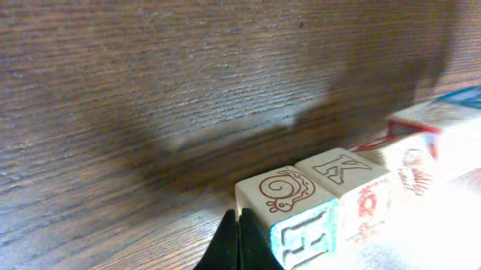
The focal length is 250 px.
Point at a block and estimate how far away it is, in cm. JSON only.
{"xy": [293, 205], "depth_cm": 8.9}
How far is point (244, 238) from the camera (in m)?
0.072
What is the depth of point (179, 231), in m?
0.101
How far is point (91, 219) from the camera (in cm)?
8.2
